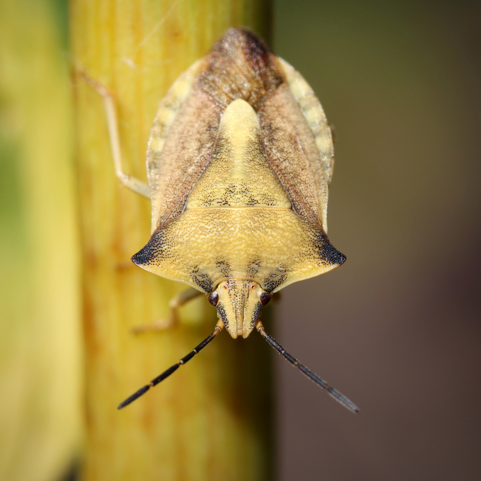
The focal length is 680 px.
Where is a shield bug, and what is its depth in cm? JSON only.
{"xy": [236, 187], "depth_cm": 2.6}
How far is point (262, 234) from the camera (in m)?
0.026
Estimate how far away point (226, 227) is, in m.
0.026
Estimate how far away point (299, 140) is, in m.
0.028
